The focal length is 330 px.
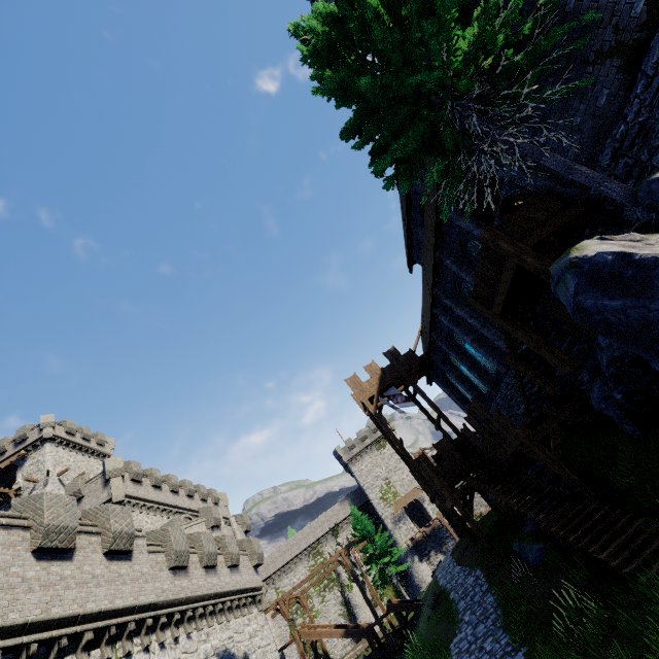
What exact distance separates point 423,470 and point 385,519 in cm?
3713

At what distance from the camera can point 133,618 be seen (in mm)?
12461

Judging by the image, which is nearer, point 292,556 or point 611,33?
point 611,33

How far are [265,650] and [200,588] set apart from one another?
7.26m

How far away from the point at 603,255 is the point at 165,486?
40.2 m

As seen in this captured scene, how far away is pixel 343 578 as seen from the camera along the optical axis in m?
49.4

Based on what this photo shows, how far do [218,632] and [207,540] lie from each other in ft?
14.0

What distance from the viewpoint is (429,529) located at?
48.7 meters

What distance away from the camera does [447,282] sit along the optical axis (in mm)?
19438

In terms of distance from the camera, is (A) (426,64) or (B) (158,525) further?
(B) (158,525)

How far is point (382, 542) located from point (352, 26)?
39.4 meters

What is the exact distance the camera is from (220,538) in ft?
70.4

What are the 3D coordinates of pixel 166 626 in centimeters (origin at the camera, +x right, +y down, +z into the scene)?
(-706, 1285, 1426)

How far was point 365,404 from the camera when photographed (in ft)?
84.5

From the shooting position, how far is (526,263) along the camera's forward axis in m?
9.15

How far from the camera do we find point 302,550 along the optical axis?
52.6 meters

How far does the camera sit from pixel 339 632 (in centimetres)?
2630

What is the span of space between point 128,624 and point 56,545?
4273 millimetres

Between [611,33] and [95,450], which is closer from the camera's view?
[611,33]

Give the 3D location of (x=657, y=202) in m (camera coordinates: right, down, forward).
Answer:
(5.97, -2.32, 6.00)

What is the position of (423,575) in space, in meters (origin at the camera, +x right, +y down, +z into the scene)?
(12.94, 33.73, 45.25)

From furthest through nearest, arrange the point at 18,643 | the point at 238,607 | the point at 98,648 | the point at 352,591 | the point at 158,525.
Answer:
the point at 352,591, the point at 158,525, the point at 238,607, the point at 98,648, the point at 18,643

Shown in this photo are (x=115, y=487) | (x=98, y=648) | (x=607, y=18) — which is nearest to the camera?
(x=607, y=18)
